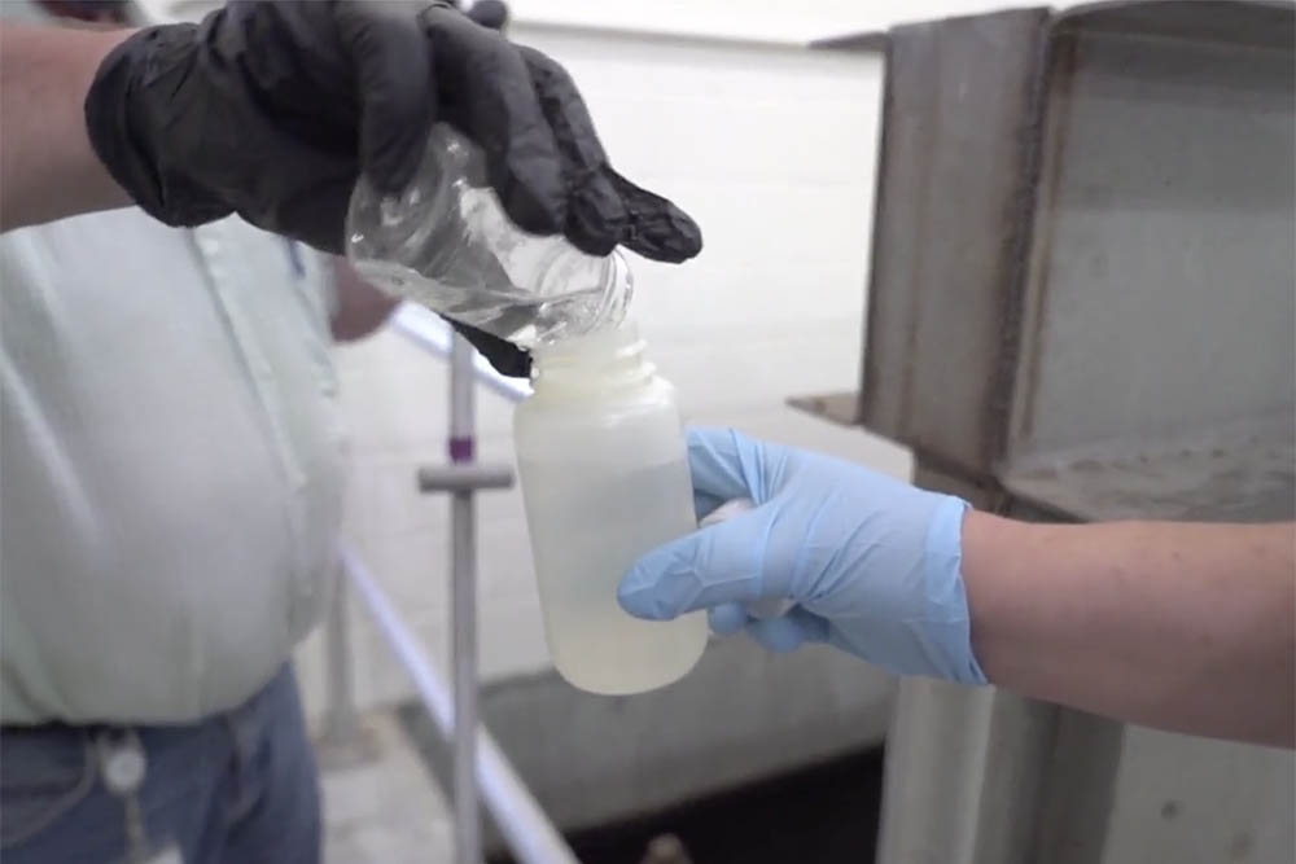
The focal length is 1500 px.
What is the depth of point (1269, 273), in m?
0.973
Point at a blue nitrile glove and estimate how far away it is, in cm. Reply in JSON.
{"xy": [818, 558], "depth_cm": 68.8}
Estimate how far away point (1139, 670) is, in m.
0.636
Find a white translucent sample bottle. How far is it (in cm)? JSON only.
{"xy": [604, 508], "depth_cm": 67.7}
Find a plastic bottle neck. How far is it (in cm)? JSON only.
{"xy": [592, 363], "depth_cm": 65.6}
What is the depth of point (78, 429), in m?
0.866
